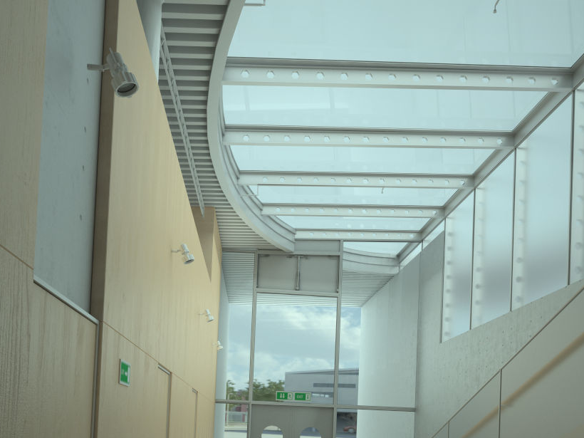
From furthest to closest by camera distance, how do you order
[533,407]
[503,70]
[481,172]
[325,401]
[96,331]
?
1. [325,401]
2. [481,172]
3. [503,70]
4. [533,407]
5. [96,331]

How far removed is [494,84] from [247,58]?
3094mm

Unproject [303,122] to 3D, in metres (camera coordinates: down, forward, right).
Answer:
(-1.34, 9.75, 0.17)

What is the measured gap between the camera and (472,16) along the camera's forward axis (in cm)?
751

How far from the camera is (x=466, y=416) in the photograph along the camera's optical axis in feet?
20.4

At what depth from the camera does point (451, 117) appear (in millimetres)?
9693

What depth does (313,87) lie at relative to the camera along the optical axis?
29.0 feet

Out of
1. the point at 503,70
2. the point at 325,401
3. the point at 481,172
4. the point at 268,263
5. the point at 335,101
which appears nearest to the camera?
the point at 503,70

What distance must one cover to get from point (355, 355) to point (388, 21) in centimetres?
823

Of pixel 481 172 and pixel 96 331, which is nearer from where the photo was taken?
pixel 96 331

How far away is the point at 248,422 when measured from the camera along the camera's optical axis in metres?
13.2

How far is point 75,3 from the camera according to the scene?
3261 millimetres

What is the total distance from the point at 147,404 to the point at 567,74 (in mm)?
6895

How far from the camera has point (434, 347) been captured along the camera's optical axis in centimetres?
1276

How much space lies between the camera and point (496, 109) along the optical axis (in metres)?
9.47

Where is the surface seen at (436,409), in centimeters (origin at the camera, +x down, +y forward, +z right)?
(380, 1203, 302)

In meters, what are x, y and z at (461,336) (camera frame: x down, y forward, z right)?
(2.11, 11.22, 3.18)

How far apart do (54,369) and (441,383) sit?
416 inches

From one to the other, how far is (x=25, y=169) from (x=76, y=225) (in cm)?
87

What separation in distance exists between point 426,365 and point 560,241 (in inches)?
231

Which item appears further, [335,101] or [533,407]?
[335,101]

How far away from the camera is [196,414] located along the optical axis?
8.85 metres
